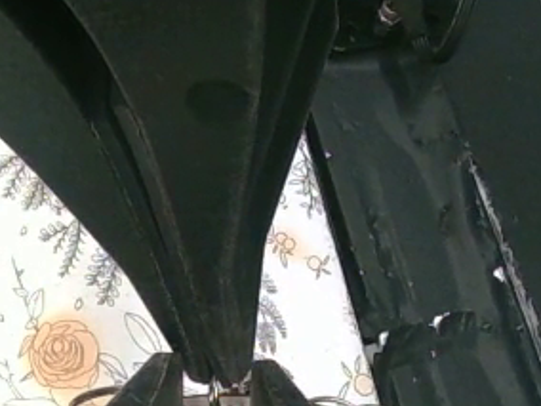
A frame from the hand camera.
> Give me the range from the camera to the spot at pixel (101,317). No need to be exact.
About 280 millimetres from the camera.
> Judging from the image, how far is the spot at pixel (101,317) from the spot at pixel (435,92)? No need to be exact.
It's about 179 millimetres.
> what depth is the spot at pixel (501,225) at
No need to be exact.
The depth is 322 millimetres.
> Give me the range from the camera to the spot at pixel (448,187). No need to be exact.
Depth: 328 millimetres.
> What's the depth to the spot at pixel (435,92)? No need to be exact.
It's about 347 millimetres away.
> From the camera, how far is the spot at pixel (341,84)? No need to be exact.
Depth: 342 millimetres.
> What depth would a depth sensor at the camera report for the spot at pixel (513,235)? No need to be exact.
The depth is 322 millimetres.
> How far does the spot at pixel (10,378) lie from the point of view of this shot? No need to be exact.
Estimated at 265 millimetres.
